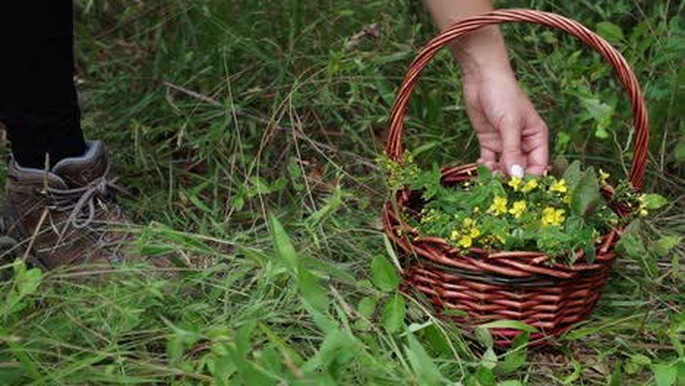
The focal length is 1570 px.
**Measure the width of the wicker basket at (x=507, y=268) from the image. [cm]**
26cm

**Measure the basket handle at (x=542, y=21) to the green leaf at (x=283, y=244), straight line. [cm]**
42cm

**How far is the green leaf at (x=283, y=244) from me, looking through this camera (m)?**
1.63m

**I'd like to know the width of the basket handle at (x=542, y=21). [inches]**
10in

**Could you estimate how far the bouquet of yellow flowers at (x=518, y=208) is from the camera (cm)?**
177cm

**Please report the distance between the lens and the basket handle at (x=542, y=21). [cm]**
180cm

